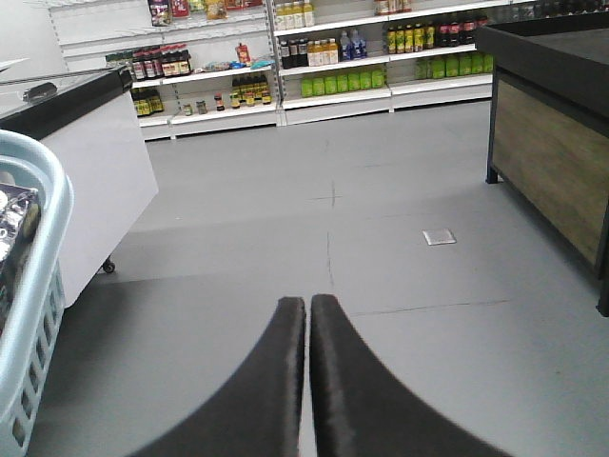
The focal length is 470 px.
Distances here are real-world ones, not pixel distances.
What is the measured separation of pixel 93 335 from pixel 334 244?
0.997 metres

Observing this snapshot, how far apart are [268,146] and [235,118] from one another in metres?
0.622

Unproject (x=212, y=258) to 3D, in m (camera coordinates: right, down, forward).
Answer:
(-0.395, 0.202, 2.066)

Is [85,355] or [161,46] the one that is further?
[161,46]

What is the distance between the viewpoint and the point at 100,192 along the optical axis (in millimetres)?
1499

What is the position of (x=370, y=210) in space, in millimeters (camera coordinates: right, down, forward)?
(332, -9, 2287)

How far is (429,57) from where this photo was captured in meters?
3.886

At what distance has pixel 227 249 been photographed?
6.954 ft

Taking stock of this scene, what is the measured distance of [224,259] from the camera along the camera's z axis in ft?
6.709

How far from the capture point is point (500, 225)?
6.587 feet

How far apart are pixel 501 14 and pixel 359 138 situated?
1.598 metres

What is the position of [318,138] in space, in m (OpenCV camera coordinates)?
(0.116, -0.550, 3.475)

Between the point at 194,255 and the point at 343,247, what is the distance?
0.668 metres

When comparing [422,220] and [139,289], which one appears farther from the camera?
[422,220]

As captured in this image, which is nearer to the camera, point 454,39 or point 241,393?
point 241,393

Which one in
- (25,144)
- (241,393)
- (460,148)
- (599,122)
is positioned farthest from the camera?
(460,148)

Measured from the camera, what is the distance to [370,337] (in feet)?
4.885

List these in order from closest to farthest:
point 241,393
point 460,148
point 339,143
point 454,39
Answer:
point 241,393 → point 460,148 → point 339,143 → point 454,39

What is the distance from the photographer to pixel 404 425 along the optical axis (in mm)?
65

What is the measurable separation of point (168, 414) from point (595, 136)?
4.697 feet

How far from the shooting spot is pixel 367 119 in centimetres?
373.8

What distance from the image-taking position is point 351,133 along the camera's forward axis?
136.35 inches

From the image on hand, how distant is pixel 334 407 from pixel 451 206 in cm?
226.4
